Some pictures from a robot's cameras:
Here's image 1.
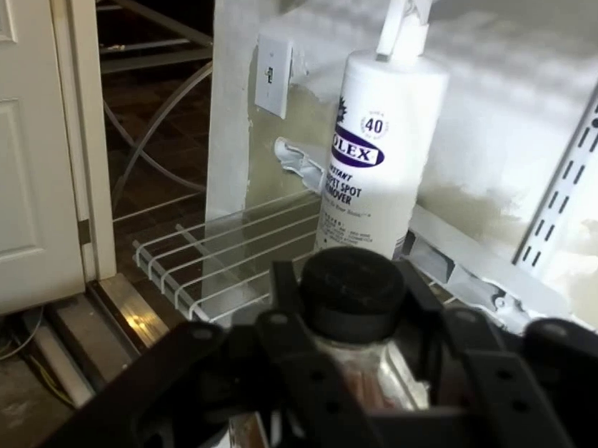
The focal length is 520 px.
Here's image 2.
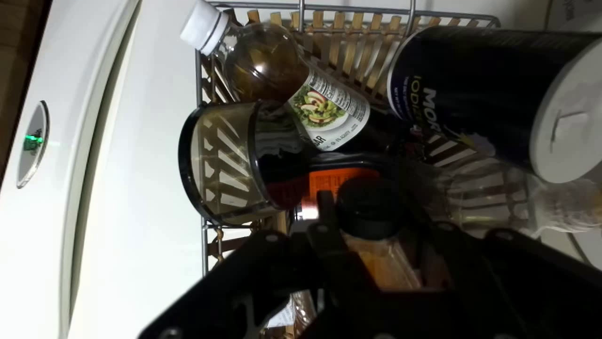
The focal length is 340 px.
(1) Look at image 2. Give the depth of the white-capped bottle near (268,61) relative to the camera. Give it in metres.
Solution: 0.24 m
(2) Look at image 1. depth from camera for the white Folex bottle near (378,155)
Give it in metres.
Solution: 0.41 m
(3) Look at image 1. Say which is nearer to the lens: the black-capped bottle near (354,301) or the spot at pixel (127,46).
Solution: the black-capped bottle near (354,301)
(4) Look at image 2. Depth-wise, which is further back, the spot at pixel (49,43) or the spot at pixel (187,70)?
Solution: the spot at pixel (49,43)
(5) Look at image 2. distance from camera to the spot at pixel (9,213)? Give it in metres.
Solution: 0.35 m
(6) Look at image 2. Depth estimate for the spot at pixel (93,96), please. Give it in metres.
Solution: 0.33 m
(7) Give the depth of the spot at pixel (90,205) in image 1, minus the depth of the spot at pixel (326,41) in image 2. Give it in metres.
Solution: 1.51 m
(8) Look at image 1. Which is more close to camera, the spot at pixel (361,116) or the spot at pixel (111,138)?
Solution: the spot at pixel (361,116)
